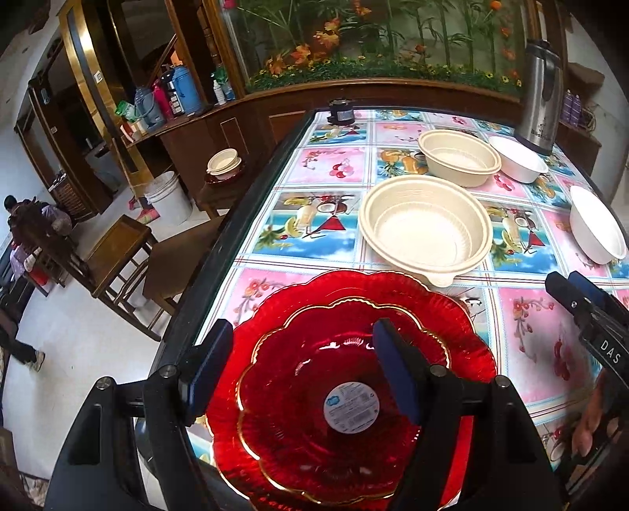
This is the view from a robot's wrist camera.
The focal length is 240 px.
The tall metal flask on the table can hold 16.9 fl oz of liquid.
(1) Depth of the white bucket at pixel (167, 196) from the viewer? No need to be exact. Say it as you would aloud.
Solution: one hundred fifty-seven centimetres
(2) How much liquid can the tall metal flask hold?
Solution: 16.9 fl oz
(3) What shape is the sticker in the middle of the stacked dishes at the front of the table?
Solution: The sticker is round.
(4) What's the spatial distance between the surface at (157, 340) and the white bucket at pixel (167, 196)? No need to be exact. Say it as you would aloud.
Solution: one hundred five centimetres
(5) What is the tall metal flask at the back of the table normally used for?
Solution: It is normally used for keeping drinks hot or cold and pouring them.
(6) Where along the depth axis is the surface at (157, 340), counting from the camera? No need to be exact. Say it as you would aloud.
Solution: one hundred eight centimetres
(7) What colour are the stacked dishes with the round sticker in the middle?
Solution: They are red with gold-coloured trim.
